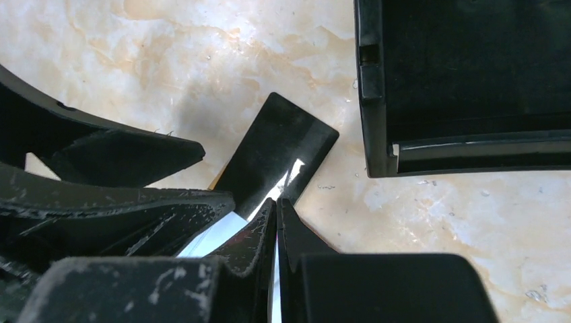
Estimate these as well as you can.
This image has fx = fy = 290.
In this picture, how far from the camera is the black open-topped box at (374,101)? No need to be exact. approximately 11 cm
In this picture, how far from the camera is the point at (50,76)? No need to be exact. approximately 24 cm
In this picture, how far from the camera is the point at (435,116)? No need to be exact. approximately 17 cm
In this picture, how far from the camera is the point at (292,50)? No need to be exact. approximately 19 cm
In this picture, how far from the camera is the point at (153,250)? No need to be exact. approximately 15 cm
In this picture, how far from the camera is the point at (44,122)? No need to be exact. approximately 14 cm
